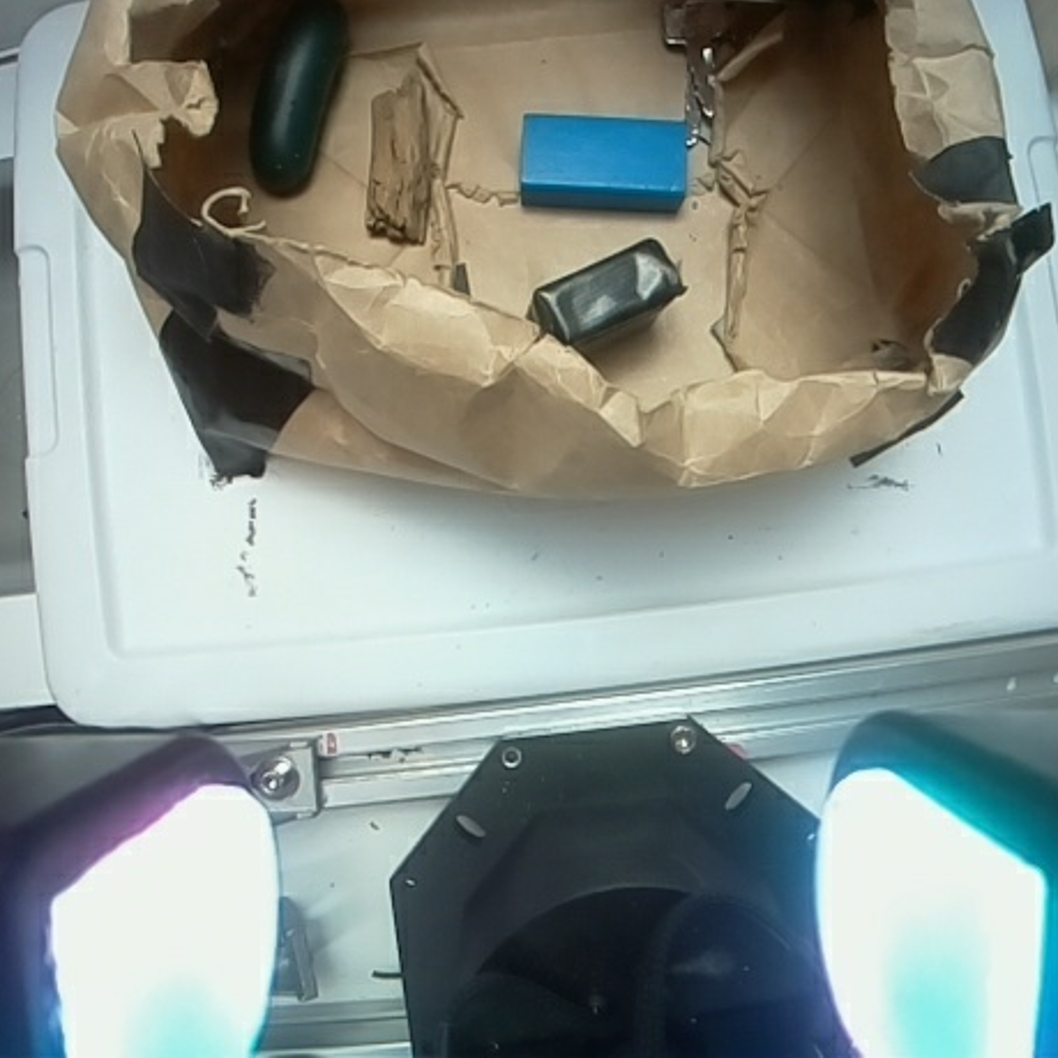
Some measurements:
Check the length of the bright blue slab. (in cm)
6.2

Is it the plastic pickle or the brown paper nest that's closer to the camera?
brown paper nest

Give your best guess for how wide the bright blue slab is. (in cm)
3.5

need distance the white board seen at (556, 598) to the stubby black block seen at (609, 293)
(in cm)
11.1

